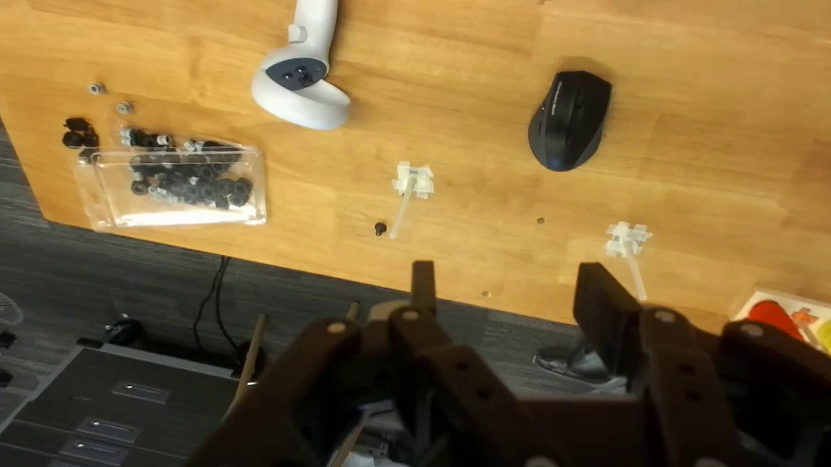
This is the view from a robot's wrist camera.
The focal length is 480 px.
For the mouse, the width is 0.068 m.
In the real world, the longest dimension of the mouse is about 0.098 m.
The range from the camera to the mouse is 0.458 m.
